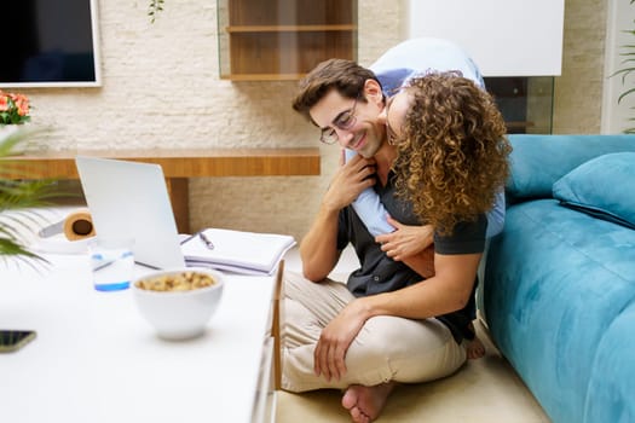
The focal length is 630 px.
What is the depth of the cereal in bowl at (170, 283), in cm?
85.6
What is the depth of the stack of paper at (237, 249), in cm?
121.9
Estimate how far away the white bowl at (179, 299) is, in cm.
79.9
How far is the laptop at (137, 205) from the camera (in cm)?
108.1
